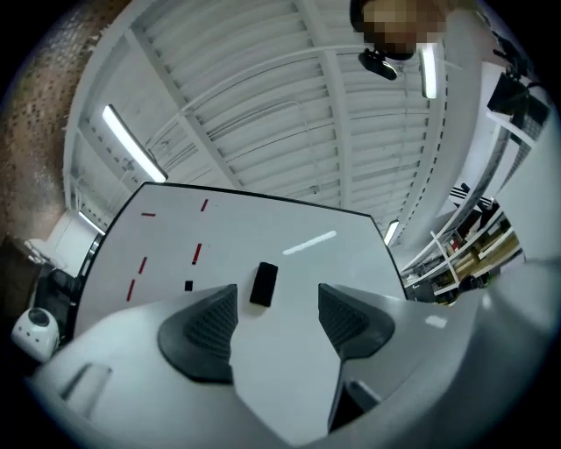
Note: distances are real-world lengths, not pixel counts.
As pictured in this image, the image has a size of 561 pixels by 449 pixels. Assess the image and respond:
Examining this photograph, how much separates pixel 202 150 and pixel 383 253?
1873 millimetres

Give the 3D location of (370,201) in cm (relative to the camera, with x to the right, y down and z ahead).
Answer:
(181.1, -42.9, 234.6)

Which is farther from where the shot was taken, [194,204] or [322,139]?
[322,139]

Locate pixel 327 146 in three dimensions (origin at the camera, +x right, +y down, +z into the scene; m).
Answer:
(0.616, -0.991, 1.539)

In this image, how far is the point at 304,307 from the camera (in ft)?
1.049

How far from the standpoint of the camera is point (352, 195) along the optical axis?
87.03 inches

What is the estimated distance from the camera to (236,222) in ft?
1.446

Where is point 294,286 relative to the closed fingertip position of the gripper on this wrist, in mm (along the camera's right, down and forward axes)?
(34, 128, 242)

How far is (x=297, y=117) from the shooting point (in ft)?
4.150

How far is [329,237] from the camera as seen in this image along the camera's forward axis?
50.4 centimetres

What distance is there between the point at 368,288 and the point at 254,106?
69.91 inches

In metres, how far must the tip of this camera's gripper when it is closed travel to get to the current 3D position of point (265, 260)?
0.283

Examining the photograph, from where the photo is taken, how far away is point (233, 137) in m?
1.400

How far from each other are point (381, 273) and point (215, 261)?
2.039ft

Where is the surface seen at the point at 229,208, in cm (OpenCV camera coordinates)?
(-19.0, -5.3, 47.2)

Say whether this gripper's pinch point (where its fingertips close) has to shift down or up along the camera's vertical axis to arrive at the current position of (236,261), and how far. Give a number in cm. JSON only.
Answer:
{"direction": "down", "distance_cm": 5.8}

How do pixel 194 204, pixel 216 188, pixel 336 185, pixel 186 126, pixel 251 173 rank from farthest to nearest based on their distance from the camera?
1. pixel 336 185
2. pixel 251 173
3. pixel 186 126
4. pixel 216 188
5. pixel 194 204

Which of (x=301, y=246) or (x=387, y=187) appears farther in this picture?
(x=387, y=187)

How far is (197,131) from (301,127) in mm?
1196

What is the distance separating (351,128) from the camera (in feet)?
4.362

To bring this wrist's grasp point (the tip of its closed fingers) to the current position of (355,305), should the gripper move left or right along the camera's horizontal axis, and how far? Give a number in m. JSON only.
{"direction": "right", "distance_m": 0.031}

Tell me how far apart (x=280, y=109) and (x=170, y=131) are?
1398 mm

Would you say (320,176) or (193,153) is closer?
(193,153)

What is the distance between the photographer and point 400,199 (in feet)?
7.539

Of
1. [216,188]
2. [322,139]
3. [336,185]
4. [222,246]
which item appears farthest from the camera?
[336,185]

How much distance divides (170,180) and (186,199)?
6.653 feet

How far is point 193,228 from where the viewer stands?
15.04 inches
